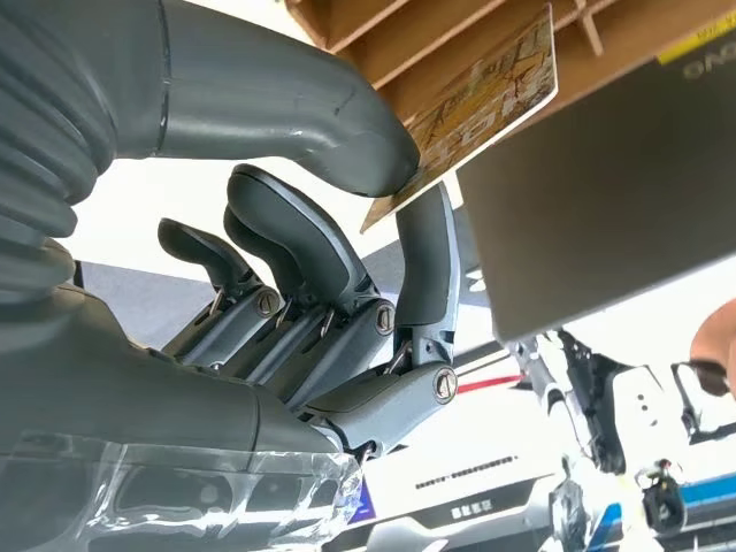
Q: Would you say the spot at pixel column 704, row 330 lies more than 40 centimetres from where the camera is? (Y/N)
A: Y
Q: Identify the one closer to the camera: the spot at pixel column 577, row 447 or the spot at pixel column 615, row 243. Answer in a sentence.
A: The spot at pixel column 615, row 243 is nearer.
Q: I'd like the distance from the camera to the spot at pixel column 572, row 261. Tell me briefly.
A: Somewhere near 25.5 centimetres.
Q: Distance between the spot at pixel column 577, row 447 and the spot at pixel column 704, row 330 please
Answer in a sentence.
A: The distance is about 121.1 centimetres.
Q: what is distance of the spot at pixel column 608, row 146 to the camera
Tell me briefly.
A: 27.0 centimetres or so.
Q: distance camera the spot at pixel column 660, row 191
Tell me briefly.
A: Roughly 24.2 centimetres from the viewpoint.
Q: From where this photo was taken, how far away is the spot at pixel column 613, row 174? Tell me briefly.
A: About 26.2 centimetres.
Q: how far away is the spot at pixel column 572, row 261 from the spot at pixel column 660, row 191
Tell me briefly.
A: About 5.7 centimetres apart.
